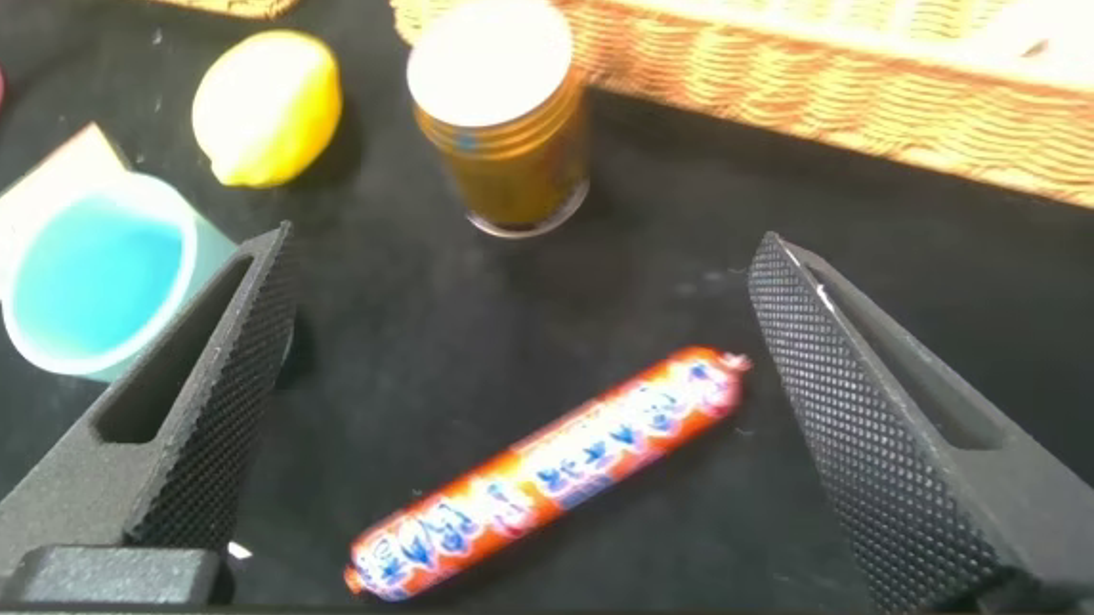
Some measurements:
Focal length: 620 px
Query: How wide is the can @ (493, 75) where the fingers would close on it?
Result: 6.2 centimetres.
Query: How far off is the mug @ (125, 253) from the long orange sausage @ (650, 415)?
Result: 22.5 centimetres.
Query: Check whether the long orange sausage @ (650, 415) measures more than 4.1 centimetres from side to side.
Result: No.
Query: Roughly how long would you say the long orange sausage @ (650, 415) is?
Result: 18.0 centimetres.
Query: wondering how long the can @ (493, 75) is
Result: 10.4 centimetres.
